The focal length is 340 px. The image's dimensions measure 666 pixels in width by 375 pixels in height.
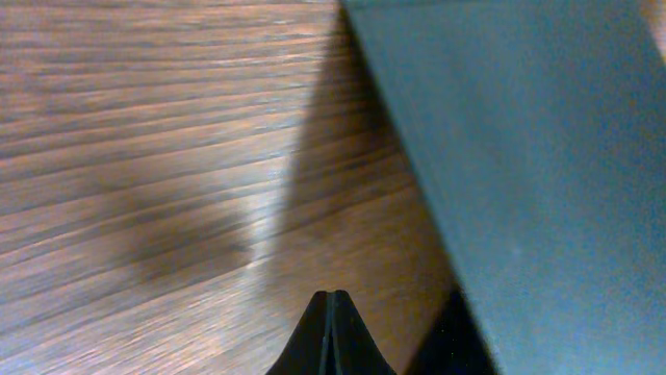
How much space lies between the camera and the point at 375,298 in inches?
5.50

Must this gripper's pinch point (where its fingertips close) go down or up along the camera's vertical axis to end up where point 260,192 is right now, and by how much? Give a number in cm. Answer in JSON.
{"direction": "up", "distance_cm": 3.2}

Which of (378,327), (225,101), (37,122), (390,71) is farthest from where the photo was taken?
(378,327)

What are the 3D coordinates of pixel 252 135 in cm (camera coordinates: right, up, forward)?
(-2.4, 1.5, 9.8)

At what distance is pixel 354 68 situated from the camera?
112mm

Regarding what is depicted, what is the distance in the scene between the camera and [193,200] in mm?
92

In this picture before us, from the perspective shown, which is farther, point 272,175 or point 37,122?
point 272,175

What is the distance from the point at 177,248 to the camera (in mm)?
93

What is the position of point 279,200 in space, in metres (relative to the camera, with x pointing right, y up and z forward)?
(-0.017, -0.004, 0.107)

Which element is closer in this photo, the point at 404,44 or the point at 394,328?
the point at 404,44

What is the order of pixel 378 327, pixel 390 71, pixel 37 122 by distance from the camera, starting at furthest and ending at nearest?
pixel 378 327
pixel 390 71
pixel 37 122

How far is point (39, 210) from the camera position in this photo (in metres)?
0.07

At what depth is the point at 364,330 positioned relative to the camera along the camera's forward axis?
0.227 ft

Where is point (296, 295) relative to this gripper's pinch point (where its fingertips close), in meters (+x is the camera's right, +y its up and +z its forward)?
(-0.012, -0.004, 0.022)

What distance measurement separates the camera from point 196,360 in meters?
0.10

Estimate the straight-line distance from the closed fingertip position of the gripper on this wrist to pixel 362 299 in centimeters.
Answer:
4.4

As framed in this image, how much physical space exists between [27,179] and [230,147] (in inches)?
1.76

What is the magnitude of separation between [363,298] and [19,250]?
0.11 metres

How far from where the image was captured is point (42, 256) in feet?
0.25

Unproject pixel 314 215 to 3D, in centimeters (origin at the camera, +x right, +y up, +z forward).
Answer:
(-0.7, -0.9, 11.5)

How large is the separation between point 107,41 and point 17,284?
0.191ft

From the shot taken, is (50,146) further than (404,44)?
No

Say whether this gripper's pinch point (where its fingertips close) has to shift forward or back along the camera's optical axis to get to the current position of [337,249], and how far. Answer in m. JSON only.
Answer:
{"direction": "forward", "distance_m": 0.028}

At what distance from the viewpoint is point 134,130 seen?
0.267 ft

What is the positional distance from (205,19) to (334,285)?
95mm

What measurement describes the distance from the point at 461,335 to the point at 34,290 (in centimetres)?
17.9
